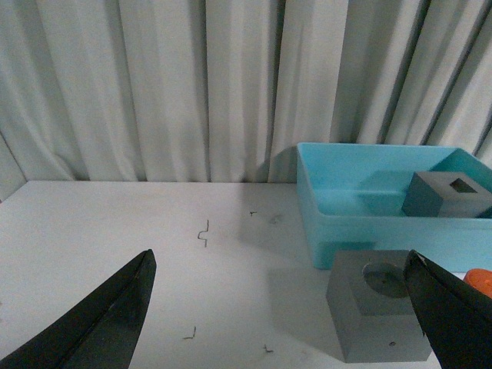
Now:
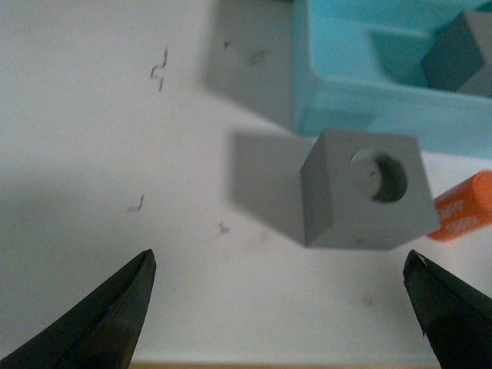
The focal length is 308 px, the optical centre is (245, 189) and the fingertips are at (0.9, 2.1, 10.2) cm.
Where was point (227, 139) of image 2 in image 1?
[260, 276]
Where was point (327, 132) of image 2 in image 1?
[339, 252]
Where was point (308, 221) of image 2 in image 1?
[341, 332]
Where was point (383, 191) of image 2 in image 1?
[397, 292]
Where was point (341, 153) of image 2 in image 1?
[353, 266]
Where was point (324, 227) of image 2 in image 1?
[354, 329]
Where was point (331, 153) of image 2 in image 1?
[346, 266]
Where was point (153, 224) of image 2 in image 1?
[206, 349]
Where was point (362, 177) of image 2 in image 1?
[376, 282]
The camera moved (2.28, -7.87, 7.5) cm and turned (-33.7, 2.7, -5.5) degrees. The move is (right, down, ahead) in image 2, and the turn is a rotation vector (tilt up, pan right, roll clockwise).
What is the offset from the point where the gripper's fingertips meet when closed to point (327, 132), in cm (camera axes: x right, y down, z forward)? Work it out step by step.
In image 1: (339, 252)
Lens distortion: small
Corrected for the turn = (339, 252) rotated by (33.7, -2.7, 5.5) degrees = (330, 73)
Disparity in y = 73 − 132 = -59 px
Pixels from centre = 73 − 189 = -116 px
Depth = (focal length × move down − pixels from centre × move ahead) ÷ disparity = (308 × (-7.87) − (-116) × 7.5) ÷ (-59) = (-2423.96 − (-870)) ÷ (-59) = -1553.96 ÷ (-59) = 26.3 cm
Right of the camera = (x − centre x) × depth ÷ focal length = (327 − 245) × 26.3 ÷ 308 = 7.0 cm
Down from the camera = (y − centre y) × depth ÷ focal length = (132 − 189) × 26.3 ÷ 308 = -4.9 cm
Offset = (right, down, depth) − fingertips = (7.0, -4.9, 26.3) − (0.9, 2.1, 10.2) = (6.1, -7.0, 16.1) cm
Between the fingers? no
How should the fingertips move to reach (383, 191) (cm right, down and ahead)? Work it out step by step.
In image 1: (397, 292)
Lens distortion: small
Corrected for the turn = (397, 292) rotated by (33.7, -2.7, 5.5) degrees = (374, 118)
Disparity in y = 118 − 191 = -73 px
Pixels from centre = 118 − 189 = -71 px
Depth = (focal length × move down − pixels from centre × move ahead) ÷ disparity = (308 × (-7.87) − (-71) × 7.5) ÷ (-73) = (-2423.96 − (-532.5)) ÷ (-73) = -1891.46 ÷ (-73) = 25.9 cm
Right of the camera = (x − centre x) × depth ÷ focal length = (383 − 245) × 25.9 ÷ 308 = 11.6 cm
Down from the camera = (y − centre y) × depth ÷ focal length = (191 − 189) × 25.9 ÷ 308 = 0.2 cm
Offset = (right, down, depth) − fingertips = (11.6, 0.2, 25.9) − (0.9, 2.1, 10.2) = (10.7, -1.9, 15.7) cm
Between the fingers? no
